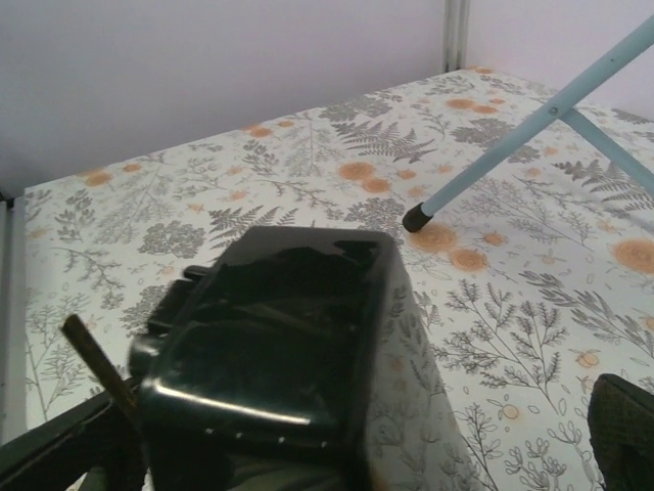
Input: From the wrist camera's view, if the gripper slides right, is it moving away from or toward the stand leg at (623, 56)?
Output: toward
Input: Which side of the stand leg at (623, 56) would you tap to send it toward the middle of the picture, left or right?
Output: right
